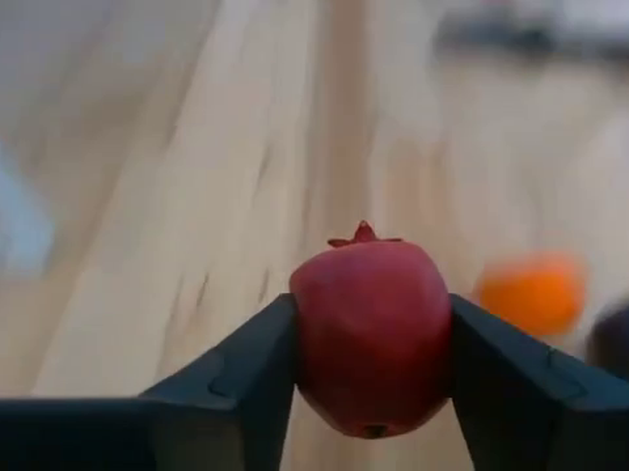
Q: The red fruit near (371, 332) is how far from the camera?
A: 89 millimeters
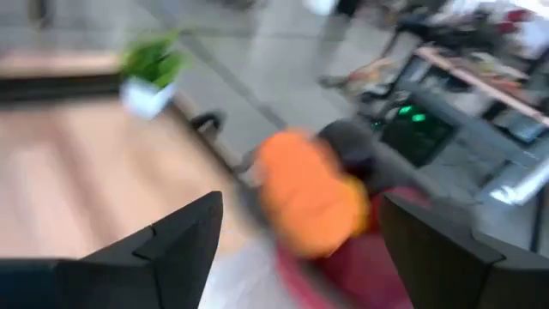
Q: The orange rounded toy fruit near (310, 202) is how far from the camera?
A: 205 millimeters
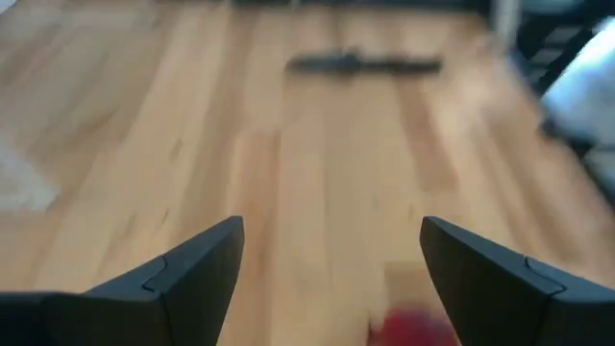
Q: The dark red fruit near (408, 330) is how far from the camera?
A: 222 millimeters
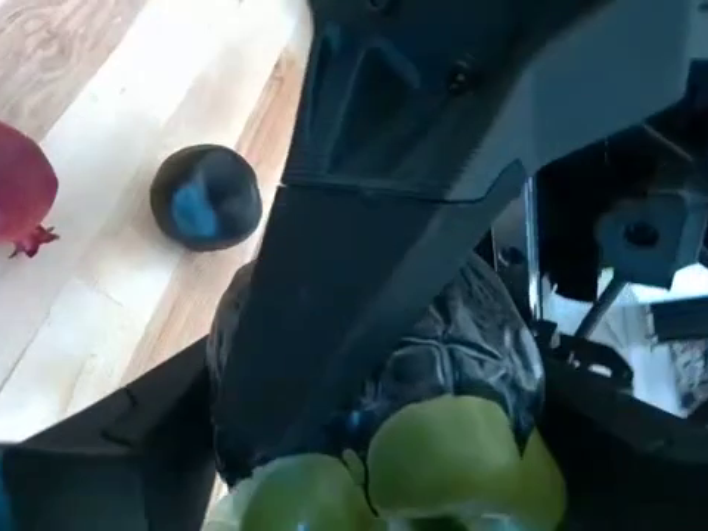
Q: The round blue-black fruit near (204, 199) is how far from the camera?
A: 223 millimeters
